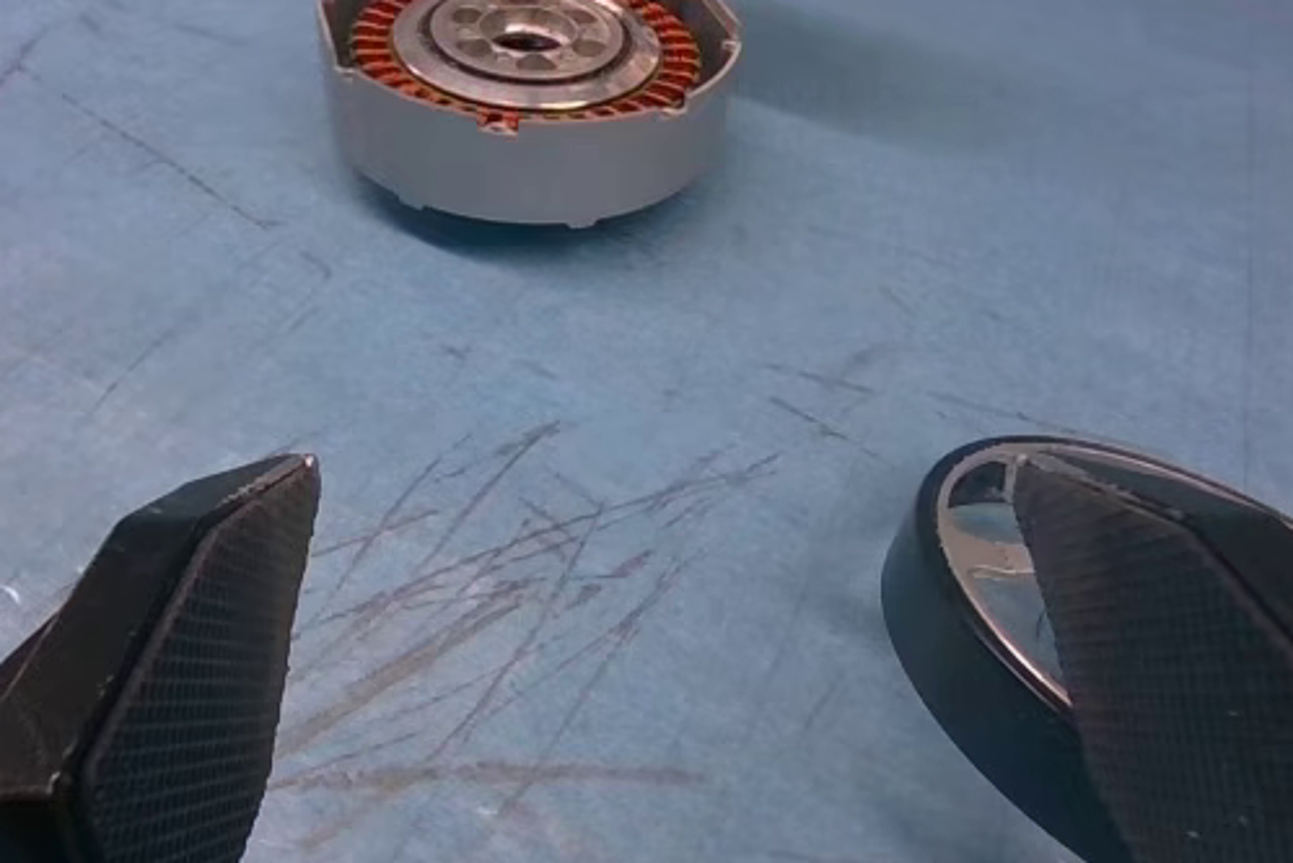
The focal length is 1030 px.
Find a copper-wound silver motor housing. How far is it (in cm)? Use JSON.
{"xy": [511, 86], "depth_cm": 21.7}
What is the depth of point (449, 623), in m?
0.159
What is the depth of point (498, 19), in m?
0.238
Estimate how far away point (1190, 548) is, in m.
0.076
